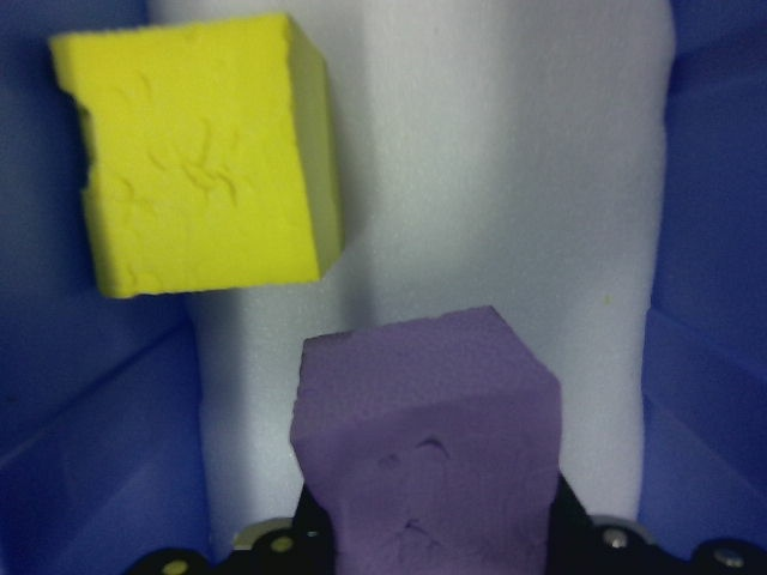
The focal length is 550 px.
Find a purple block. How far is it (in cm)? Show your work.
Position in the image: (427, 430)
Edge pixels: (291, 440), (559, 440)
Span in the image = 559 - 291 = 268 px
Physical span ~ 5.8 cm
Distance = focal length * physical span / span in the image = 550 * 5.8 / 268 = 11.9 cm
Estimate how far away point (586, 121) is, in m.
0.209
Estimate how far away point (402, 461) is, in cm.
12.3
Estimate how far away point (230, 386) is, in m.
0.232
